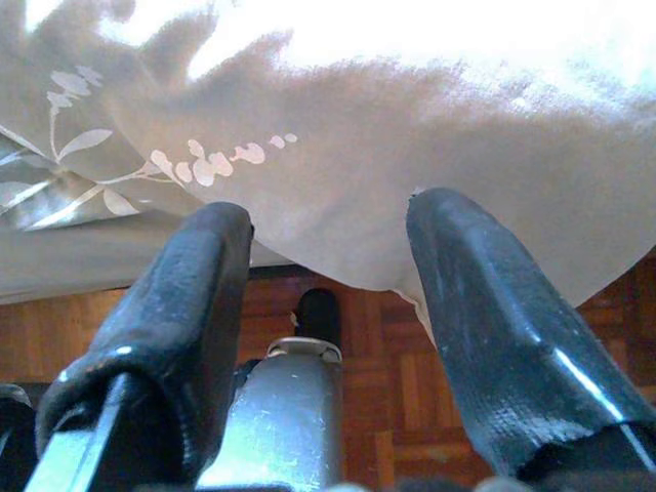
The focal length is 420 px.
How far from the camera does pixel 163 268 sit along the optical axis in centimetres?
6.4

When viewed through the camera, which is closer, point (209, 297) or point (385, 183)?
point (209, 297)

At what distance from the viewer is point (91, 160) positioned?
8.71 inches

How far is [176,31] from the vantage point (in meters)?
0.138

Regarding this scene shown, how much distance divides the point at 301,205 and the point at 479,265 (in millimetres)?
126

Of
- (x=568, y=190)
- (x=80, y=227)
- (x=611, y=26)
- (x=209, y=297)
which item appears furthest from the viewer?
(x=80, y=227)

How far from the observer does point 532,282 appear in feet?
0.202

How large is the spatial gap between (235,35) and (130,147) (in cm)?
10.7

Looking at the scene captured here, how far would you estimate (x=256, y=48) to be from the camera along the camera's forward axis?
13.3cm

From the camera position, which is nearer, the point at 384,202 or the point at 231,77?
the point at 231,77

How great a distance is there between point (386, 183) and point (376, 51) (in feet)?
0.168

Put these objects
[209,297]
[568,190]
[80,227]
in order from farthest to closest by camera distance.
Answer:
1. [80,227]
2. [568,190]
3. [209,297]

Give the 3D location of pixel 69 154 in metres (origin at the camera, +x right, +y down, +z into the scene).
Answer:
(-0.139, -0.046, 0.220)

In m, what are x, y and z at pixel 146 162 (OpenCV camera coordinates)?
(-0.100, -0.042, 0.225)

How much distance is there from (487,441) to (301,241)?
0.495 feet

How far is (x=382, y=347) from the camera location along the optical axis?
73.5cm

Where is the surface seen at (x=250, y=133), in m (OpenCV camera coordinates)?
(-0.030, -0.041, 0.158)

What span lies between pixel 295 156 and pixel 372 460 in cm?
73.9

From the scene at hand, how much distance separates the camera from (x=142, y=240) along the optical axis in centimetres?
27.7

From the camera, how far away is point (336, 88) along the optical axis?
0.431ft

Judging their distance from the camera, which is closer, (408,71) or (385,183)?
(408,71)

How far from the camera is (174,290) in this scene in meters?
0.060
